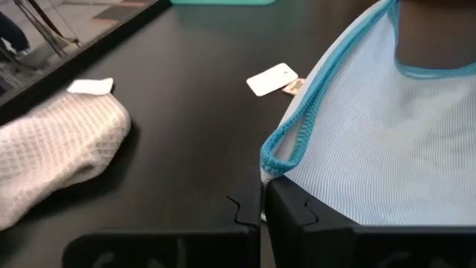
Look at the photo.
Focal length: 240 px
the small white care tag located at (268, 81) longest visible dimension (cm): 5
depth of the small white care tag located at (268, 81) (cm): 27
